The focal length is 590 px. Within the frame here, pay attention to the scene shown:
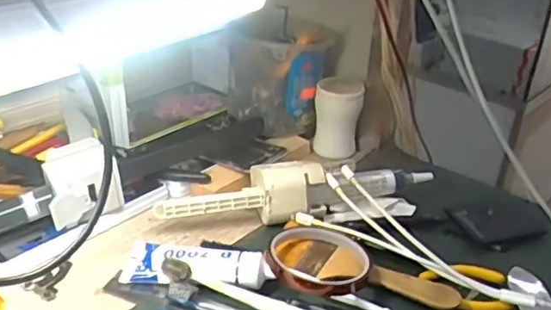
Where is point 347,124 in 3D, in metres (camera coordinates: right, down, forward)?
(0.085, -0.036, 0.695)

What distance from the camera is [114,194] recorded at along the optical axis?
54.5 cm

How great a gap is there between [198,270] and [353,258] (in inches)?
5.36

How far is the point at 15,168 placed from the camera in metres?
0.581

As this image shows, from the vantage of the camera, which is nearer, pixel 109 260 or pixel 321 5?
pixel 109 260

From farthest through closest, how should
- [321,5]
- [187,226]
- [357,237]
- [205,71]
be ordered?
[205,71], [321,5], [187,226], [357,237]

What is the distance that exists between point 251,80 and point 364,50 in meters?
0.135

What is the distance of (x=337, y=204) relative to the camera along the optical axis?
22.83 inches

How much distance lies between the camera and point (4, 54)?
0.500 meters

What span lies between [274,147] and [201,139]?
83mm

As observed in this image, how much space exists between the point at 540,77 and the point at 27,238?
1.305 m

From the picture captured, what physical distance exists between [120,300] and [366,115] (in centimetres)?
36.8

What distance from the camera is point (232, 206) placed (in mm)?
554

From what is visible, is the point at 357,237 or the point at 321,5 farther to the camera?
the point at 321,5

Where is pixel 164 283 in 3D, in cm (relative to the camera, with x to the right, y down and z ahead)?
(-9.0, 10.4, 48.0)

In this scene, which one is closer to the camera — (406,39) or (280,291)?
(280,291)

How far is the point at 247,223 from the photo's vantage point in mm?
581

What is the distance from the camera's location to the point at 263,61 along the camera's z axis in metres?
0.664

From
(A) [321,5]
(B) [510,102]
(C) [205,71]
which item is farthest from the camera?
(B) [510,102]

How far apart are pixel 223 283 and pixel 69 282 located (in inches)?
5.17

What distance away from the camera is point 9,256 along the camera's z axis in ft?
1.686

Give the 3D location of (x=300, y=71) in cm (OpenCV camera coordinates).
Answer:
(2.9, -9.4, 66.9)

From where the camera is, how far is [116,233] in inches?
21.41
